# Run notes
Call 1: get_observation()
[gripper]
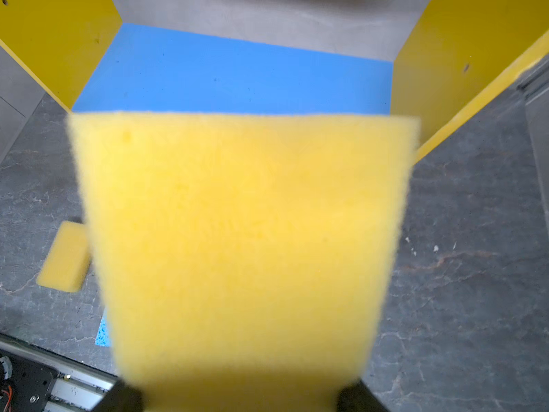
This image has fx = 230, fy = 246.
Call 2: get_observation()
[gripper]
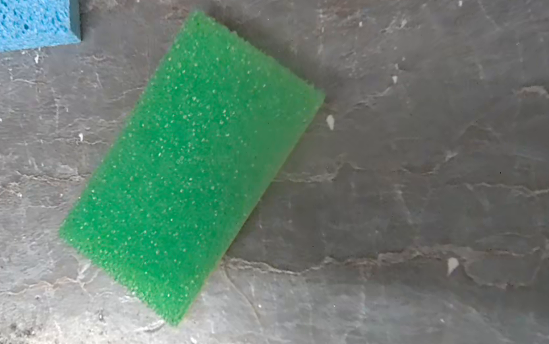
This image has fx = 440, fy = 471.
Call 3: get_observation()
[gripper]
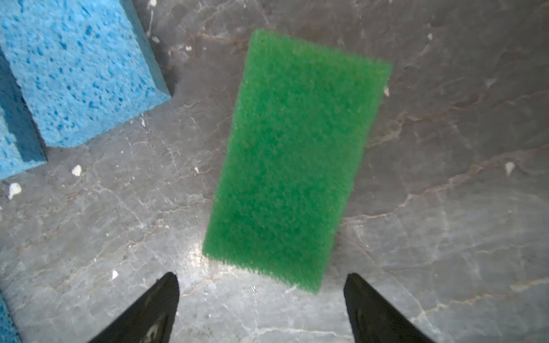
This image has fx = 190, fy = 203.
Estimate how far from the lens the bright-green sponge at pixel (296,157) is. approx. 0.100 m
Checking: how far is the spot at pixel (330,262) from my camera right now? approx. 0.122 m
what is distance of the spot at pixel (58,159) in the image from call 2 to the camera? approx. 0.203 m
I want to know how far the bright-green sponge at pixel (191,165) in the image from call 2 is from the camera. approx. 0.188 m
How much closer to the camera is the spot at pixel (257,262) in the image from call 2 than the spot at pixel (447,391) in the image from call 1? 0.174 m
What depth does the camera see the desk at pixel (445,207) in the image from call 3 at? approx. 0.112 m
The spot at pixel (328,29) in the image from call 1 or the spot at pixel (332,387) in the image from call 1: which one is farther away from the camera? the spot at pixel (328,29) in the image from call 1
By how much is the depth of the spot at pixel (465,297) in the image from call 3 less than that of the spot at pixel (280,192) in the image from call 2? 0.095 m
